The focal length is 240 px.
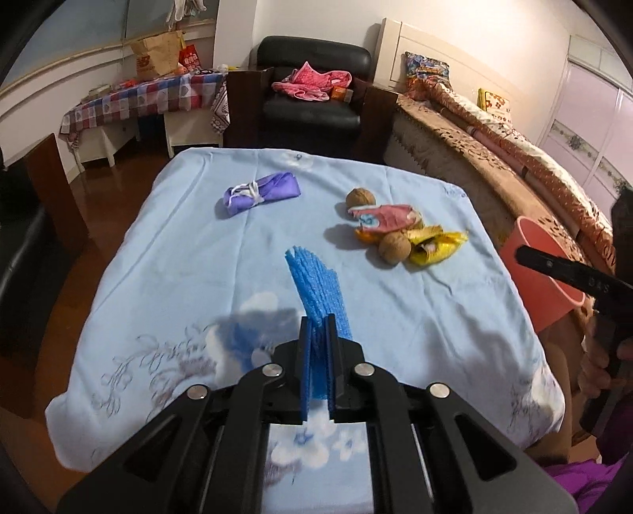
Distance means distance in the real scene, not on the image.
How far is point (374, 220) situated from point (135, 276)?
0.254m

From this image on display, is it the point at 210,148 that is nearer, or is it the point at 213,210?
the point at 213,210

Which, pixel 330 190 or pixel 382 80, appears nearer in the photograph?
pixel 330 190

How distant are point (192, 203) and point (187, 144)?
4.310ft

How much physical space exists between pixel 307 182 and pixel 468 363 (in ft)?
0.993

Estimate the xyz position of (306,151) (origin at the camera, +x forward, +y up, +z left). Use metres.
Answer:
(1.267, 0.611, 0.060)

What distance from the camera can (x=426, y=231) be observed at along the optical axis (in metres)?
0.272

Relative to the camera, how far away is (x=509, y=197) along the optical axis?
507mm

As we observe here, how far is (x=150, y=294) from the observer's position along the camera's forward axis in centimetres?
18.3

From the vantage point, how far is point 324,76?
1204 mm

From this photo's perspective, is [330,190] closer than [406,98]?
Yes

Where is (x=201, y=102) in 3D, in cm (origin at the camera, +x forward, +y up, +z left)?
(100.4, 85.5, 62.8)

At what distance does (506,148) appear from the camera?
688mm

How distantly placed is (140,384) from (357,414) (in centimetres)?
16.9

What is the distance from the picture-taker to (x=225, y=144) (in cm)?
120.1

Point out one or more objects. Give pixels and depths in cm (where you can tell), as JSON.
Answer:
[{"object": "blue-clothed table", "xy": [178, 245], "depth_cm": 22.6}, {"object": "purple pouch", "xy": [259, 192], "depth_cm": 27.7}, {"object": "pink wrapper", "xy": [386, 216], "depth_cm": 25.6}, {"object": "checkered side table", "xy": [143, 99], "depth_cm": 87.0}, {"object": "bed", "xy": [495, 158], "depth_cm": 68.6}, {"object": "blue foam net", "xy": [317, 283]}]

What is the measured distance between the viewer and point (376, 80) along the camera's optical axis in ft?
4.571

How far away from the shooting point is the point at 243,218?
269 millimetres
